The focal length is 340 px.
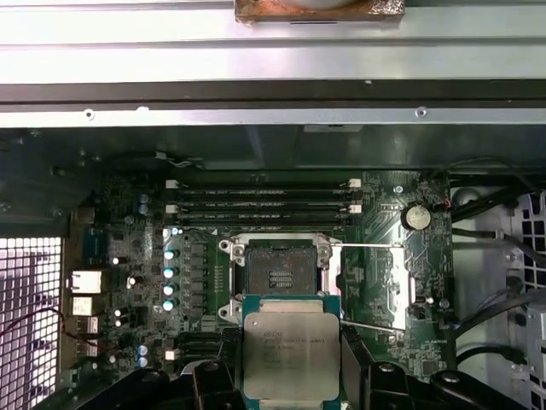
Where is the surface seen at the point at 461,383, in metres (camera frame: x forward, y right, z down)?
(0.103, 0.058, 0.054)

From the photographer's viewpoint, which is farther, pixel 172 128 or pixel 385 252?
pixel 385 252

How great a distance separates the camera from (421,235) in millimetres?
282

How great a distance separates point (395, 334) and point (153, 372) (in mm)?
225

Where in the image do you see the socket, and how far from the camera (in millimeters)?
(281, 272), 278 millimeters

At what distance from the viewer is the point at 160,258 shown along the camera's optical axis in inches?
11.20

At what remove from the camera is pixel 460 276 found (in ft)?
0.96

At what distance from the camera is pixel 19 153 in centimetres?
17.0

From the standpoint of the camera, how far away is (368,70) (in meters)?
0.31

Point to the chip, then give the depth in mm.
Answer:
(290, 354), 150 mm

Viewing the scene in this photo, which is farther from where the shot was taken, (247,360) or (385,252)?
(385,252)

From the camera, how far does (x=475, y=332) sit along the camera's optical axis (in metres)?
0.29

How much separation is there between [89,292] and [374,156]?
23.7 cm

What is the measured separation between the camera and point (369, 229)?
283 millimetres

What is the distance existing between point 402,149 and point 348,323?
145 millimetres

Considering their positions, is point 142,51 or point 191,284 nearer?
point 191,284

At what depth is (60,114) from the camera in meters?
0.14

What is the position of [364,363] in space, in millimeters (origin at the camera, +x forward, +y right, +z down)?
(119, 33, 55)

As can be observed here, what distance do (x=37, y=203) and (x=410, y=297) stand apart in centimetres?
27.6
